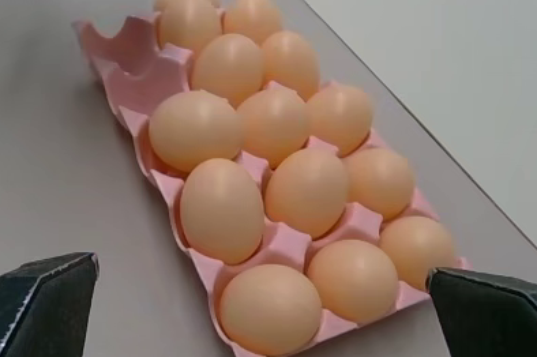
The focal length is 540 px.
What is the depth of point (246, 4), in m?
0.349
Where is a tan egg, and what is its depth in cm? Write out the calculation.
Location: (195, 126)
Opposite edges: (150, 142), (238, 115)
Apparent size = √((238 - 150)² + (142 - 115)²) = 92 px
Real size ≈ 4.7 cm
Depth = focal length · real size / apparent size = 540 · 4.7 / 92 = 27.6 cm
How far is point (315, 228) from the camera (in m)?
0.260
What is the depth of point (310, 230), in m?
0.261
